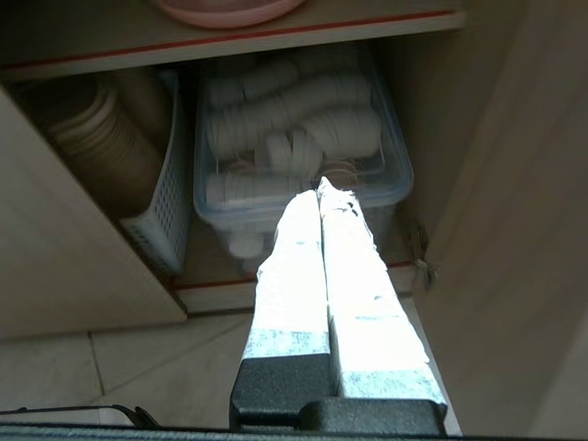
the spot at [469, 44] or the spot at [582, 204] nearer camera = The spot at [582, 204]
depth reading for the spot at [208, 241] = 0.748 m
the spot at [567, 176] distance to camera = 0.277 m
